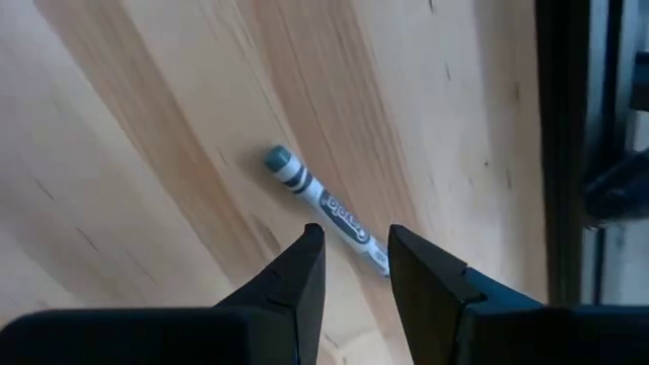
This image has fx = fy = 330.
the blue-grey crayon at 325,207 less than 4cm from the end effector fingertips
Yep
